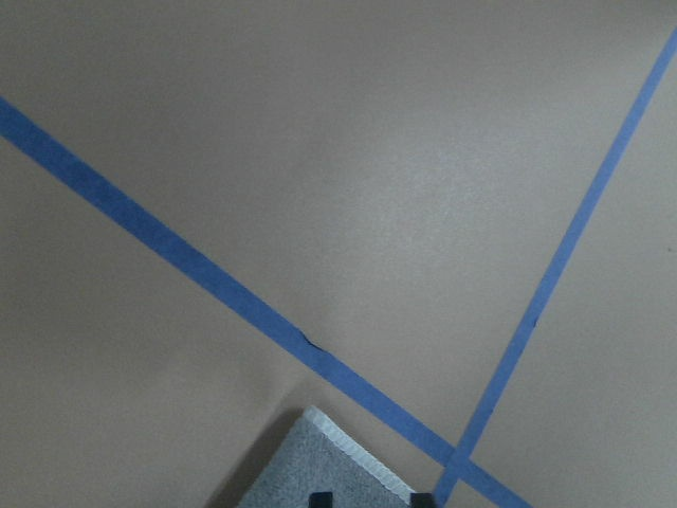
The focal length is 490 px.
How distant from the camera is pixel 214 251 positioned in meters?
0.197

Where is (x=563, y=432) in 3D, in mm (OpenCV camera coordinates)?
(124, 97, 270)

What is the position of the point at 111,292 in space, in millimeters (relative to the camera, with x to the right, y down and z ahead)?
(-84, 13, 182)

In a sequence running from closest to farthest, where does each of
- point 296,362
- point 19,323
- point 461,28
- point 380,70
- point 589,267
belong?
point 19,323
point 296,362
point 380,70
point 461,28
point 589,267

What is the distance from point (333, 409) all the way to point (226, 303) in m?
0.067

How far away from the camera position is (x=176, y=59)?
19.5 cm

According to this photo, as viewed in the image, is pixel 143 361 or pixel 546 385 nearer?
pixel 143 361

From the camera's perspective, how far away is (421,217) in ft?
0.783

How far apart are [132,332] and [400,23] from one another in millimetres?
186

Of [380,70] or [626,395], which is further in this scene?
[626,395]

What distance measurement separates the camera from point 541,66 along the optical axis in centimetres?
27.6

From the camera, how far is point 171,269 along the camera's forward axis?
0.191 meters

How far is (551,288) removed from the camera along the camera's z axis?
27.2 cm

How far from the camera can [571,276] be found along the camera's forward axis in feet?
0.914

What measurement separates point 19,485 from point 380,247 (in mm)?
165

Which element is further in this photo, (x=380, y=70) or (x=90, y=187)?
(x=380, y=70)

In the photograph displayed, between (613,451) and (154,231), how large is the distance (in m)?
0.280

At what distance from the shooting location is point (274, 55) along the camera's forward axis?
0.211 meters

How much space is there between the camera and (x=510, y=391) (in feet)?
0.841

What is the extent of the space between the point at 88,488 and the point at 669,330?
13.05 inches

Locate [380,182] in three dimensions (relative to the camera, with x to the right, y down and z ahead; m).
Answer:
(0.020, -0.034, 0.230)

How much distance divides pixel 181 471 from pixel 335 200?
12.7 cm

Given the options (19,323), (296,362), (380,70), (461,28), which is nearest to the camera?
(19,323)
